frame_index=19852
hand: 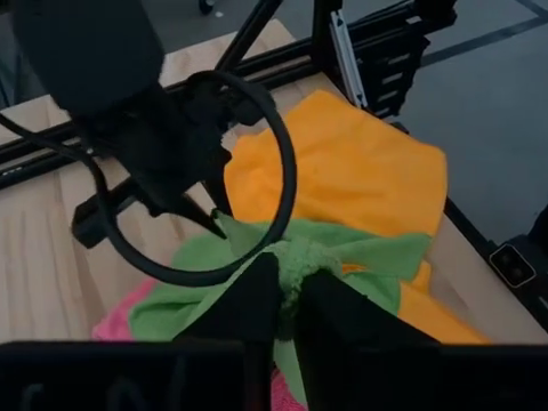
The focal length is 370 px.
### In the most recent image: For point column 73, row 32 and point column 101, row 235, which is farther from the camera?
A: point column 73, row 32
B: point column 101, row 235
B

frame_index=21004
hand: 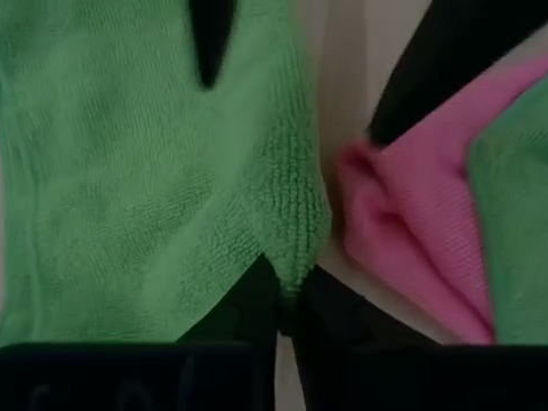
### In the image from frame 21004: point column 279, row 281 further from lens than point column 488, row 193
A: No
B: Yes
A

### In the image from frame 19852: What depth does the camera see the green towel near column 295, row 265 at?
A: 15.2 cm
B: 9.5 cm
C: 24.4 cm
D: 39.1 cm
B

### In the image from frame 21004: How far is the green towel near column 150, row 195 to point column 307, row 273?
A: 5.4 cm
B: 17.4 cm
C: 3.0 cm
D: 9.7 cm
D

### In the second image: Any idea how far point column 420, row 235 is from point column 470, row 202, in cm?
2.2 cm.

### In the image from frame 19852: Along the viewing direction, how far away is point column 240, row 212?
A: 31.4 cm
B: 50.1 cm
B

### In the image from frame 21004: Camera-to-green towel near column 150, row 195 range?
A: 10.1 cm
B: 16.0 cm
B

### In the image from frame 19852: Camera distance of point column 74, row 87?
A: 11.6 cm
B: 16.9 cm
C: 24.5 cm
B

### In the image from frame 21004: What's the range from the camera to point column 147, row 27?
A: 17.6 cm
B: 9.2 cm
A

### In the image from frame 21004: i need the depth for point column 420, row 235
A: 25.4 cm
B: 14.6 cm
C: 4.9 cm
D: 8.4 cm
B

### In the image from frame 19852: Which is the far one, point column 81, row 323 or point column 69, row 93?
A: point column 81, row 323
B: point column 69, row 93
A

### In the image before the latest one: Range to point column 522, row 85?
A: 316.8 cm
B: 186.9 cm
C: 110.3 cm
B

